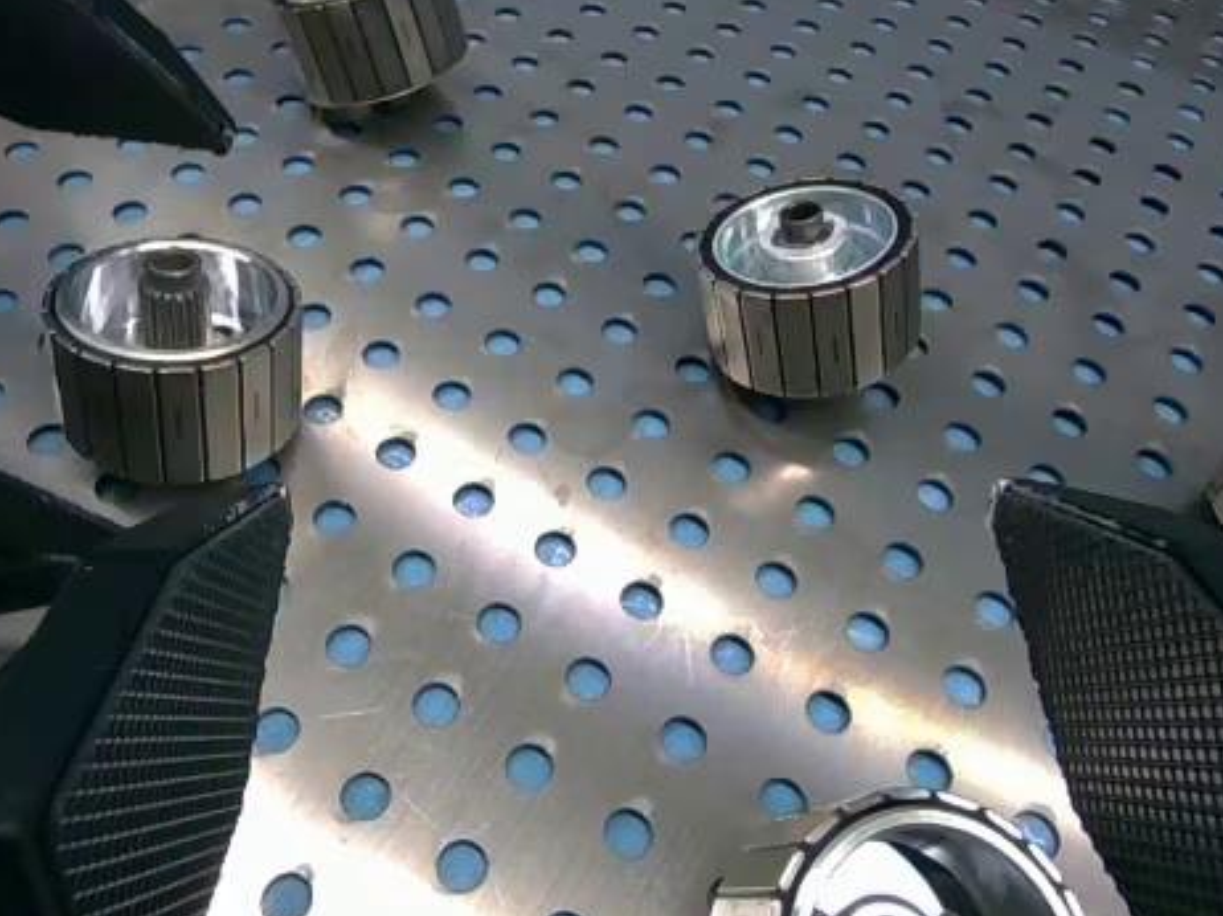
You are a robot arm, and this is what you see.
Question: how wide the metal roller located at (x=176, y=332) is?
Answer: 3.6 centimeters

Question: From the camera, how far is the metal roller located at (x=176, y=332)?
Answer: 16.4 centimeters

